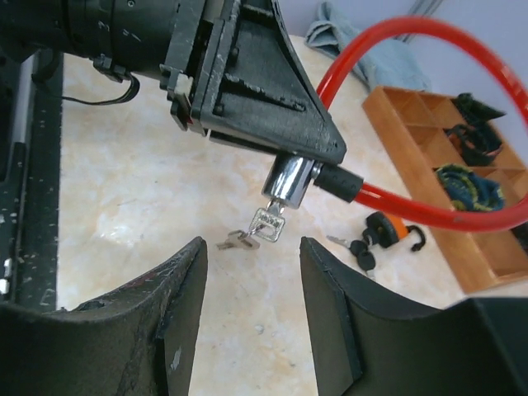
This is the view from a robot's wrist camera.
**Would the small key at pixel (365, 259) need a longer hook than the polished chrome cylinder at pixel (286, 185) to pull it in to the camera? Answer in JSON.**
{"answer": "yes"}

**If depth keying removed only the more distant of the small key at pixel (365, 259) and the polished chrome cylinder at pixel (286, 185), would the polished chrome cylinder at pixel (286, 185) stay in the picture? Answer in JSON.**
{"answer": "yes"}

